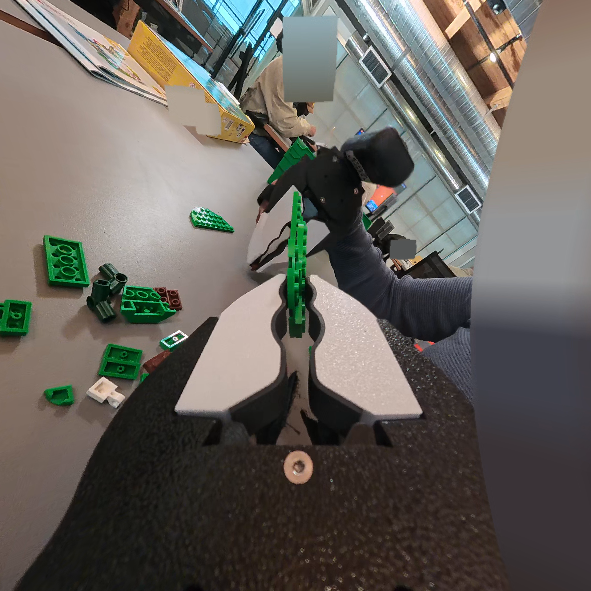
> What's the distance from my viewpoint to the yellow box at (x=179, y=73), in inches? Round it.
It's 18 in away.
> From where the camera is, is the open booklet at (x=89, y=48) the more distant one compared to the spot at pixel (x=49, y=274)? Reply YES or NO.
YES.
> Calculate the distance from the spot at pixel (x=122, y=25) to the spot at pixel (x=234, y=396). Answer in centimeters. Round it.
Best guess: 408 cm.
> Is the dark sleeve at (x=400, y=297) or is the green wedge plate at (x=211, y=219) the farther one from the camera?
The dark sleeve is farther.
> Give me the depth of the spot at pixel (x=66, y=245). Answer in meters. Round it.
The depth is 0.14 m.
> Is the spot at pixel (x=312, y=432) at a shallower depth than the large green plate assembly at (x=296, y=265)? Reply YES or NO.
NO.
